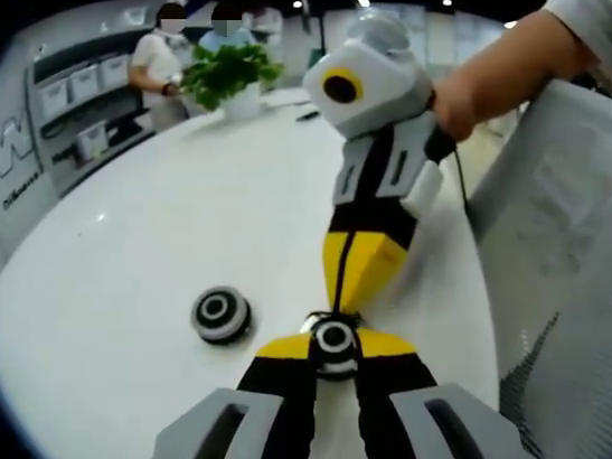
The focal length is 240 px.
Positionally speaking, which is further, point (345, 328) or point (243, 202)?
point (243, 202)

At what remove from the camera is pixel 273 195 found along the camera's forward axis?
11.54 inches

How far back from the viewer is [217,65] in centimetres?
58.0

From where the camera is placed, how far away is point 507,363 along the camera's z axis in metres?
0.580

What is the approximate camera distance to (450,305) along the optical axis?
142 mm

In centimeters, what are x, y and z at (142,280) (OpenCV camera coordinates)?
(-16.9, 5.2, 19.8)

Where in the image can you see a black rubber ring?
(333, 340)

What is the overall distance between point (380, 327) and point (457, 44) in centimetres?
552.7

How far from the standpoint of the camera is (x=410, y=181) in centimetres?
11.7

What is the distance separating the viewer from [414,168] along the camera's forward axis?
0.117 m

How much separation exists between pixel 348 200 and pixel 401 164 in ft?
0.145

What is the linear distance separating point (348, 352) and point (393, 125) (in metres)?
0.148

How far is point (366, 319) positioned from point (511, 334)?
1.062 meters

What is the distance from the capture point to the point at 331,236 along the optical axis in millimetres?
154

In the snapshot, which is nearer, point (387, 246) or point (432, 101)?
point (387, 246)

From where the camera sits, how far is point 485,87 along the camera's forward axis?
0.142 meters

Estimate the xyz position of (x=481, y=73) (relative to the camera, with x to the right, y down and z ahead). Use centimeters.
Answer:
(15.8, -14.6, 13.8)

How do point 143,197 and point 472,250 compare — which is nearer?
point 472,250
